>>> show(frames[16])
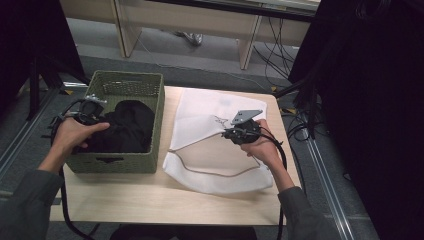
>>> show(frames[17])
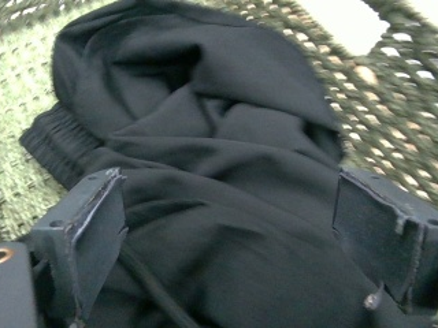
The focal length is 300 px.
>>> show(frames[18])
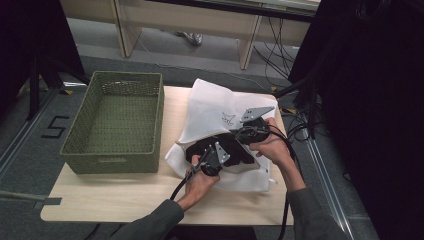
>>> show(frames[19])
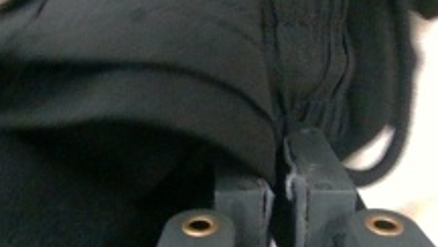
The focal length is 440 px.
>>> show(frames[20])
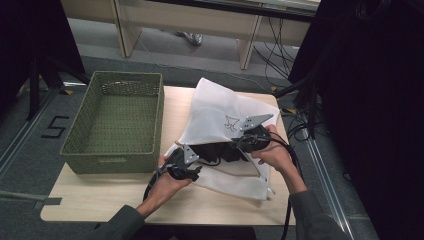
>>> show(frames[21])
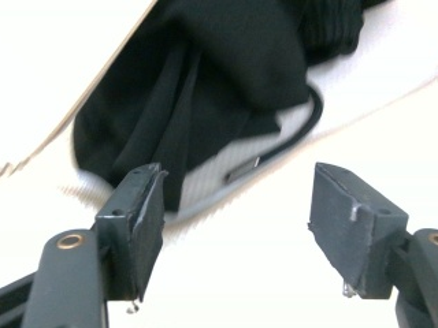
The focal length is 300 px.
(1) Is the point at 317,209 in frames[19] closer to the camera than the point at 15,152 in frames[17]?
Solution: Yes.
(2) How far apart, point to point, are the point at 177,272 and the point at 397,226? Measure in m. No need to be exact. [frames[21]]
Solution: Approximately 0.10 m.
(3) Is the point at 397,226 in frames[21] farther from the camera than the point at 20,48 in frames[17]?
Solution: No.
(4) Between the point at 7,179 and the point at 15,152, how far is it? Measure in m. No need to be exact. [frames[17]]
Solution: Approximately 0.02 m.
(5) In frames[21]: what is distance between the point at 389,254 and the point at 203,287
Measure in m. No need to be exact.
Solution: Approximately 0.09 m.
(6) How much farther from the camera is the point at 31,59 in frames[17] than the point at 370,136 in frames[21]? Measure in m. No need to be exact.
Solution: 0.09 m.
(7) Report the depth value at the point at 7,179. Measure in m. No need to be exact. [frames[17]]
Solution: Approximately 0.21 m.
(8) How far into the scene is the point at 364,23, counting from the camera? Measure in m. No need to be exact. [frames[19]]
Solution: Approximately 0.14 m.
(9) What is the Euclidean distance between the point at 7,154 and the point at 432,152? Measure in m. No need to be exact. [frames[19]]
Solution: Approximately 0.12 m.
